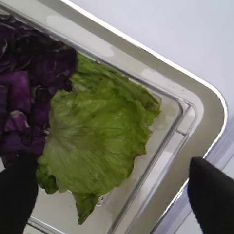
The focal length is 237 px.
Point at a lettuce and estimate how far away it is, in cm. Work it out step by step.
Position in the image: (97, 141)
Opposite edges: (49, 120), (133, 167)
Size in pixels = √((133 − 49)² + (167 − 120)²) = 96 px
Real size ≈ 7.6 cm
Distance = focal length × real size / size in pixels = 237 × 7.6 / 96 = 18.8 cm
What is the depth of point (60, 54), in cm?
18.2
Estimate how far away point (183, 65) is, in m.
0.20
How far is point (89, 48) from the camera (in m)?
0.20
